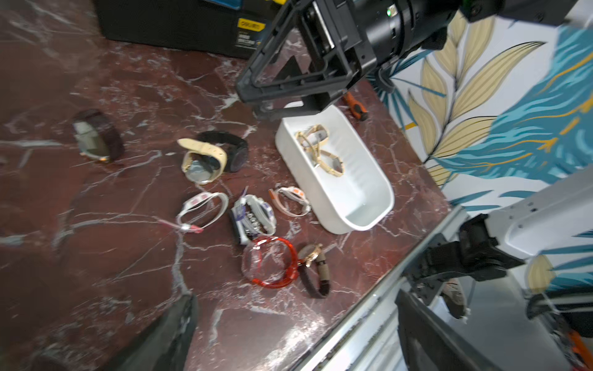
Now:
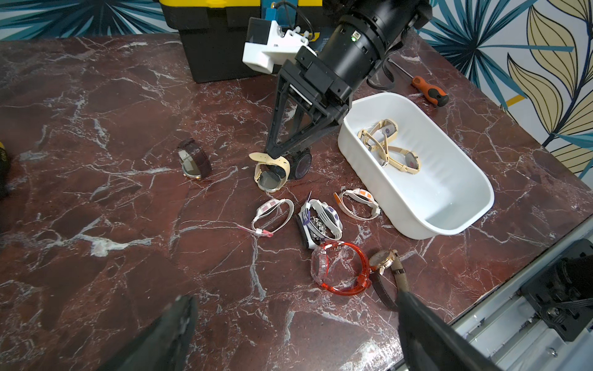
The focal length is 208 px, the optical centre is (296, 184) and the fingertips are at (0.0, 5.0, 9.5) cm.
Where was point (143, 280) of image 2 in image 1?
[5, 293]
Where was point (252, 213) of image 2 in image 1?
[177, 206]
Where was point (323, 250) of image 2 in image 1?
[256, 245]
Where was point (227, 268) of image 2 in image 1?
[142, 269]
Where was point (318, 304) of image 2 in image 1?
[247, 300]
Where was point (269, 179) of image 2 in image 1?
[200, 169]
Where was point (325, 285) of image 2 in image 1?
[255, 280]
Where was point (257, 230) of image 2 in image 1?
[184, 225]
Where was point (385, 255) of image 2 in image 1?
[312, 249]
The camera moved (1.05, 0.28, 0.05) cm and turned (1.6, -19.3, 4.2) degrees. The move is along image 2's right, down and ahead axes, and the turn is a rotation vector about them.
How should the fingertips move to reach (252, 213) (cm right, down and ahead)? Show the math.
Same point in image 1: (177, 206)
Lens distortion: small
Corrected for the turn = (177, 206) rotated by (-1.6, 19.3, -4.2) degrees = (259, 214)
Shift in x = 259 − 252 = 7 px, too small to triangulate
Depth by eye ≈ 30.7 cm
Right of the camera ≈ -6.5 cm
Down from the camera ≈ 3.9 cm
Offset = (right, down, depth) − fingertips = (-6.5, 3.9, 30.7) − (0.0, 5.0, 9.5) = (-6.5, -1.1, 21.2) cm
Between the fingers? no
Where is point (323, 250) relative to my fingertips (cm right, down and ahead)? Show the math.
Same point in image 1: (256, 245)
Lens distortion: small, but non-square pixels can throw off triangulation
Depth by eye ≈ 26.0 cm
Right of the camera ≈ 3.5 cm
Down from the camera ≈ 7.7 cm
Offset = (right, down, depth) − fingertips = (3.5, 7.7, 26.0) − (0.0, 5.0, 9.5) = (3.5, 2.7, 16.5) cm
Between the fingers? no
